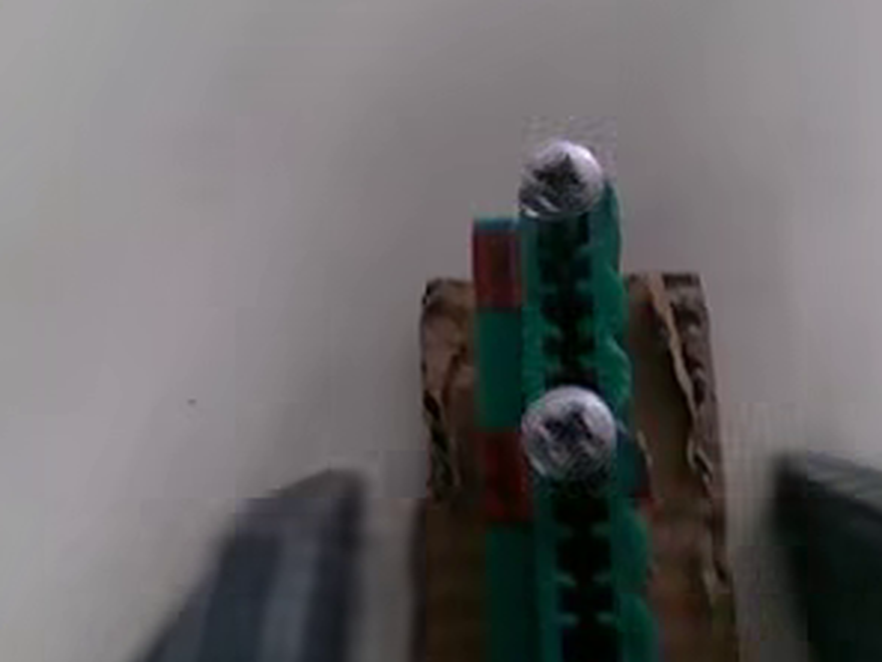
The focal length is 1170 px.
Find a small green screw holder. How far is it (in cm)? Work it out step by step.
Position in the image: (588, 654)
Endpoints: (481, 468), (642, 456)
Apparent size = √((642 − 481)² + (468 − 456)²) = 161 px
Actual size ≈ 1.2 cm
Depth = focal length × actual size ÷ apparent size = 1170 × 1.2 ÷ 161 = 8.7 cm
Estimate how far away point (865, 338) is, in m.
0.106
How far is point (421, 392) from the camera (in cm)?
10.6
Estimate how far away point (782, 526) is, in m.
0.102
